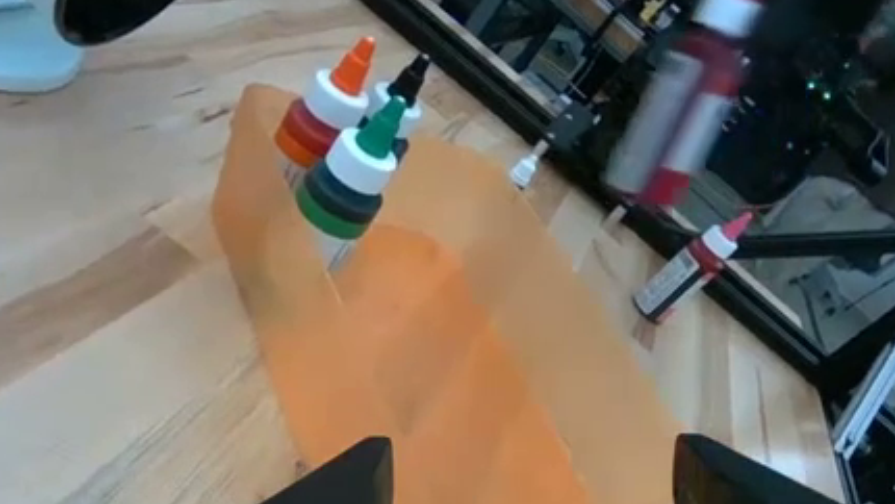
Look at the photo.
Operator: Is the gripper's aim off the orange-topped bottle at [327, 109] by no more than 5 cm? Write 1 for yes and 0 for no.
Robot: 0
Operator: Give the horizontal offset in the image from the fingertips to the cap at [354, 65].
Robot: left by 6.6 cm
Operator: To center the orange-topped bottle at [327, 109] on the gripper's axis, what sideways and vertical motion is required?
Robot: left by 8.0 cm, up by 5.5 cm
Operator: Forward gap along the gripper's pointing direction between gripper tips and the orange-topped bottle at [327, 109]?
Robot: 23.2 cm
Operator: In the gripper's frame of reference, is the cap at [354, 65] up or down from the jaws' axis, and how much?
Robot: up by 7.4 cm
